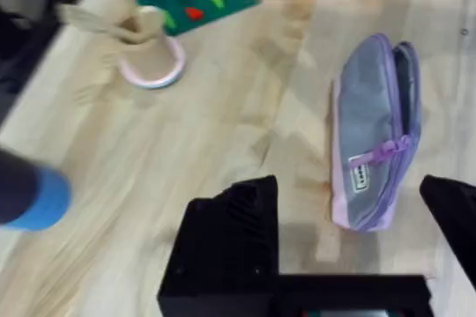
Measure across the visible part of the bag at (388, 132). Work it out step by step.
True size ≈ 10.4 cm
Edges: (331, 132), (420, 132)
Size in pixels = 420 - 331 = 89 px
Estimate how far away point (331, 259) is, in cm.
37.1
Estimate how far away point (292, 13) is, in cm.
46.9
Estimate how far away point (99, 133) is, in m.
0.398
